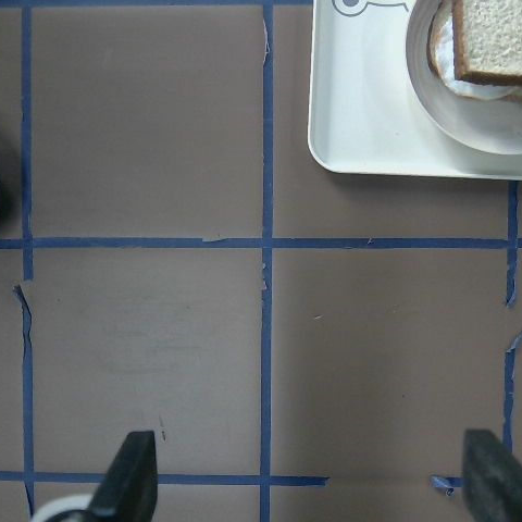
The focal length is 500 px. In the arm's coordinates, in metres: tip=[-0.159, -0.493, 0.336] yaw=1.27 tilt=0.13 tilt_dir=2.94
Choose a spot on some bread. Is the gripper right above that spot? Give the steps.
Bread: pixel (516, 37)
Where the gripper would land: (286, 326)
Gap right in the picture ~ 0.191 m
Gap up in the picture ~ 0.244 m
Picture right, in the arm's axes = (cos(yaw), sin(yaw)) = (cos(1.27), sin(1.27)) = (0.296, 0.955)
Picture up, in the arm's axes = (-sin(yaw), cos(yaw)) = (-0.955, 0.296)
Move = gap right * picture right + gap up * picture up = 0.191 * (0.296, 0.955) + 0.244 * (-0.955, 0.296) = (-0.176, 0.255) m
Goal = tip + move = (-0.159, -0.493) + (-0.176, 0.255) = (-0.335, -0.238) m
Distance to move = sqrt((-0.176)**2 + 0.255**2) = 0.310 m
Lined up (within 0.02 m)? 0.310 >= 0.02, so no
